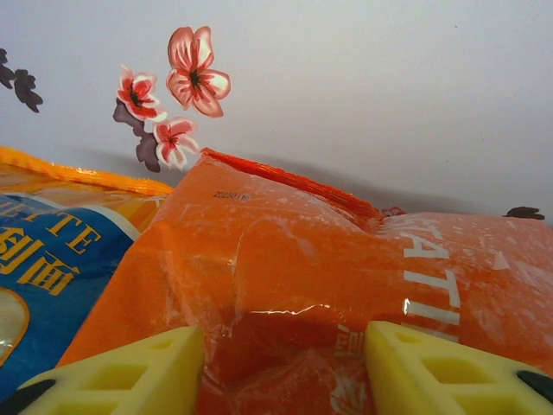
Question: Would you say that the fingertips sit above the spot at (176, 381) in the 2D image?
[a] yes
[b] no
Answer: a

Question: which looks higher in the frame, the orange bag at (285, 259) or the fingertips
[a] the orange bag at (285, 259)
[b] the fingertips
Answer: a

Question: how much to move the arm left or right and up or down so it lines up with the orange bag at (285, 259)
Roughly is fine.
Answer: 0 mm right; 11 mm up

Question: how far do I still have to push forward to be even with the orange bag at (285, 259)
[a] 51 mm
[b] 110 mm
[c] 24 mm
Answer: c

